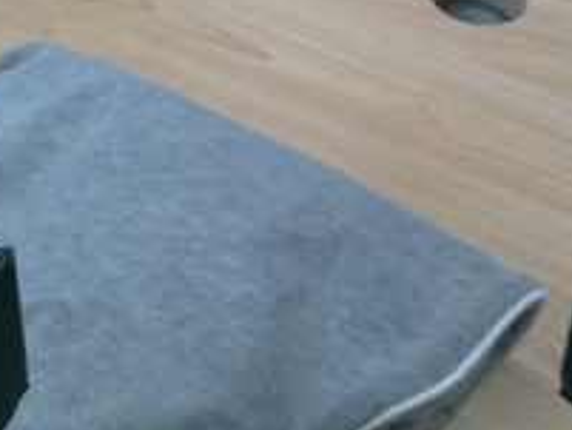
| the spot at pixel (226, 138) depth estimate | 19.9 centimeters |
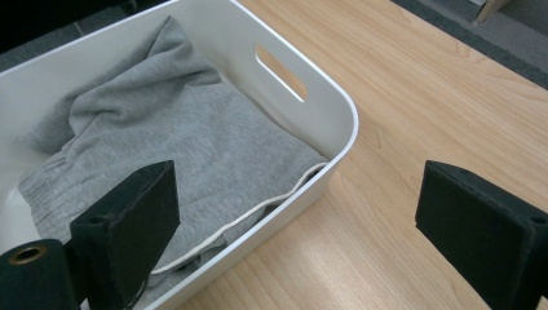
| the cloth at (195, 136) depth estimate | 23.9 centimeters |
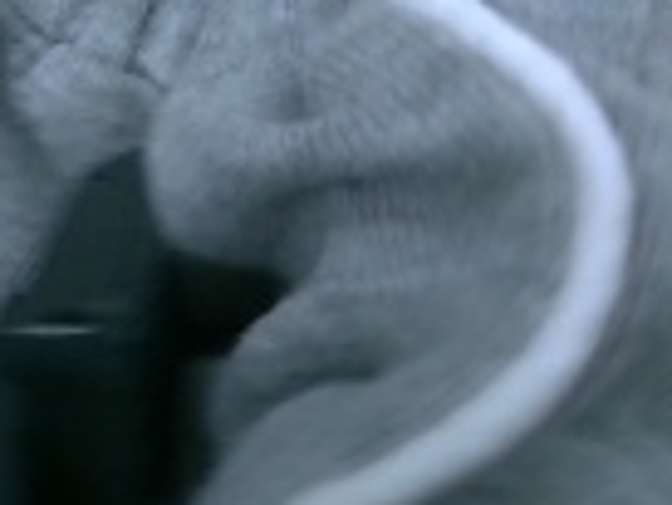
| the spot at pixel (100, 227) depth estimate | 8.3 centimeters |
